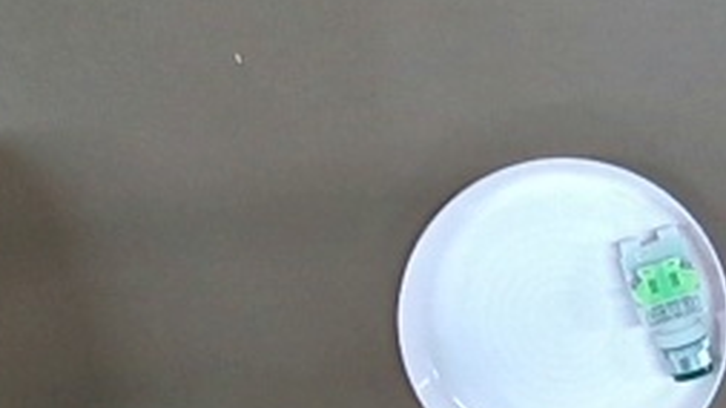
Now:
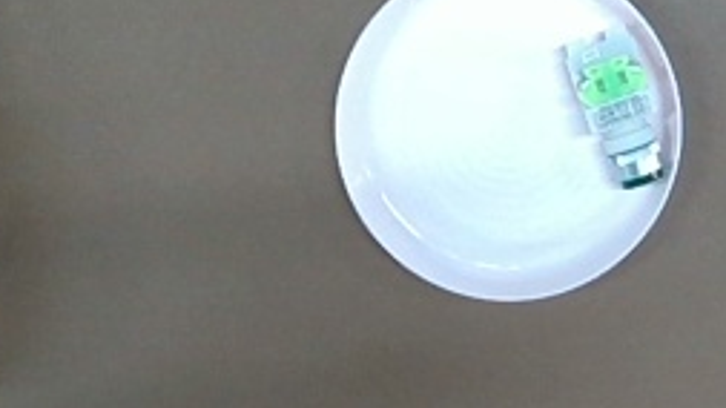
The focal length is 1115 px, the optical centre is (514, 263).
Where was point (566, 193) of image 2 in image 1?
[618, 381]
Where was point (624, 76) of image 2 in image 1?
[675, 277]
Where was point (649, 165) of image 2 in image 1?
[700, 360]
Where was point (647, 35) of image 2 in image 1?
[698, 237]
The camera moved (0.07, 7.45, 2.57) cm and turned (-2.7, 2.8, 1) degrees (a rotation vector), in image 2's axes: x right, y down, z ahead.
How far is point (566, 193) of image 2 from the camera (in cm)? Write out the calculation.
In image 1: (618, 381)
Lens distortion: small
With the camera's turn undone = (618, 381) rotated by (2.7, -2.8, -1) degrees = (565, 326)
Parallax in y = 326 - 193 = 133 px
Pixels from centre = 326 - 263 = 63 px
Depth = (focal length * move down - pixels from centre * move ahead) / parallax = (1115 * 7.45 - 63 * 2.57) / 133 = (8306.75 - 161.91) / 133 = 8144.84 / 133 = 61.2 cm
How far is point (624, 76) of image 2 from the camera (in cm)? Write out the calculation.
In image 1: (675, 277)
Lens distortion: small
With the camera's turn undone = (675, 277) rotated by (2.7, -2.8, -1) degrees = (620, 222)
Parallax in y = 222 - 76 = 146 px
Pixels from centre = 222 - 263 = -41 px
Depth = (focal length * move down - pixels from centre * move ahead) / parallax = (1115 * 7.45 - (-41) * 2.57) / 146 = (8306.75 - (-105.37)) / 146 = 8412.12 / 146 = 57.6 cm
